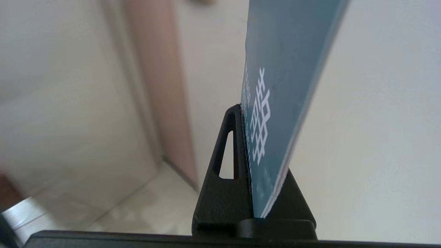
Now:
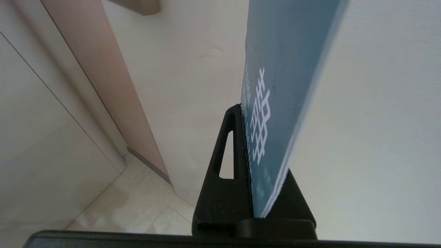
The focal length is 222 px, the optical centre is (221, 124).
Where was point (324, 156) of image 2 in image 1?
[321, 98]
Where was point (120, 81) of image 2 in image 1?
[170, 80]
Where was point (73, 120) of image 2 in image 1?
[127, 115]
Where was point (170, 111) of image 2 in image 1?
[207, 91]
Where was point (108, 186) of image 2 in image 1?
[141, 186]
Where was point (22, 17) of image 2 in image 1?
[112, 30]
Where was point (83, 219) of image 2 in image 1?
[115, 212]
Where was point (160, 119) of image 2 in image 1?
[198, 103]
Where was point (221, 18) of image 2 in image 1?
out of view
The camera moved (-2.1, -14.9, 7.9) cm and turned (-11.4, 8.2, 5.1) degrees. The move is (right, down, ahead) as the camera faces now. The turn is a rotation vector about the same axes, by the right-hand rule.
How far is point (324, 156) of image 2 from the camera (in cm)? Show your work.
Same point in image 1: (321, 98)
Lens distortion: small
With the camera's turn undone = (321, 98) rotated by (11.4, -8.2, -5.1) degrees = (284, 47)
Parallax in y = 47 - 156 = -109 px
Pixels from centre = 47 - 124 = -77 px
Depth = (focal length * move down - pixels from centre * move ahead) / parallax = (222 * (-14.9) - (-77) * 7.9) / (-109) = (-3307.8 - (-608.3)) / (-109) = -2699.5 / (-109) = 24.8 cm
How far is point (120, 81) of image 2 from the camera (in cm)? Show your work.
Same point in image 1: (170, 80)
Lens distortion: small
With the camera's turn undone = (170, 80) rotated by (11.4, -8.2, -5.1) degrees = (124, 35)
Parallax in y = 35 - 81 = -46 px
Pixels from centre = 35 - 124 = -89 px
Depth = (focal length * move down - pixels from centre * move ahead) / parallax = (222 * (-14.9) - (-89) * 7.9) / (-46) = (-3307.8 - (-703.1)) / (-46) = -2604.7 / (-46) = 56.6 cm
